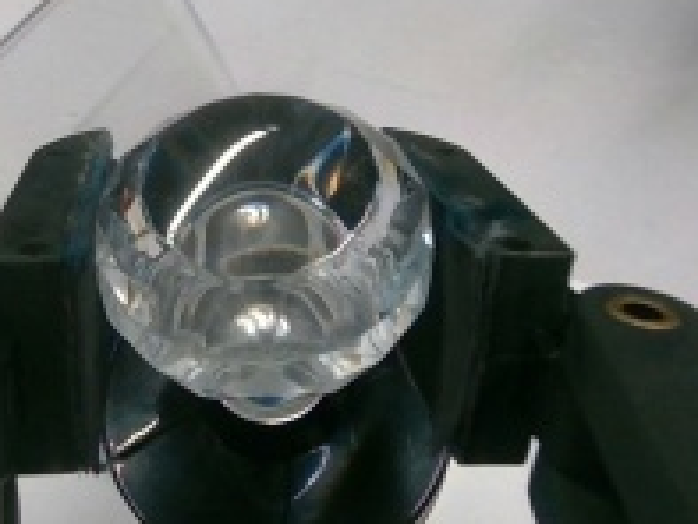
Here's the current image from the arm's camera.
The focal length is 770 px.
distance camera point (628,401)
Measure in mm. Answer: Point (628,401) sits about 72 millimeters away.
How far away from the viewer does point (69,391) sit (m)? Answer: The depth is 0.081 meters.
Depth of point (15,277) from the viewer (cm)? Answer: Close to 7.6 centimeters.
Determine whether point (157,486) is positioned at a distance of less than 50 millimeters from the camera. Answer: no
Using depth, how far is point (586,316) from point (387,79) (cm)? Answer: That's roughly 26.1 centimeters.
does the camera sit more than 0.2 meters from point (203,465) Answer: no
